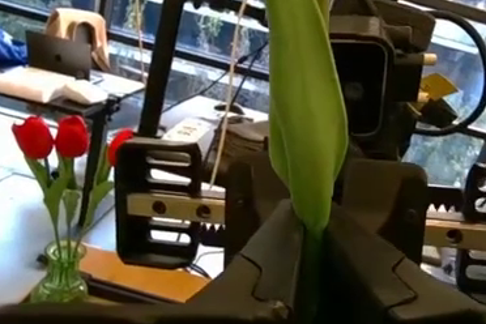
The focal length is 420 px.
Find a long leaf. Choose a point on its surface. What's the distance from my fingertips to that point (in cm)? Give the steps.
Where the fingertips would meet: pixel (312, 219), depth ≈ 11.0 cm
Long leaf: pixel (301, 102), depth ≈ 9.1 cm
Forward = object depth - fingertip depth = 9.1 - 11.0 = -1.9 cm
Right of the fingertips ≈ -0.4 cm
Down from the fingertips ≈ -2.8 cm
Total distance = sqrt(forward^2 + right^2 + down^2) = sqrt((-1.9)^2 + (-0.4)^2 + (-2.8)^2) = 3.4 cm
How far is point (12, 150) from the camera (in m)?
2.802
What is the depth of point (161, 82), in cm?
96.6
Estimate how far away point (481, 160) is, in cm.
345.8
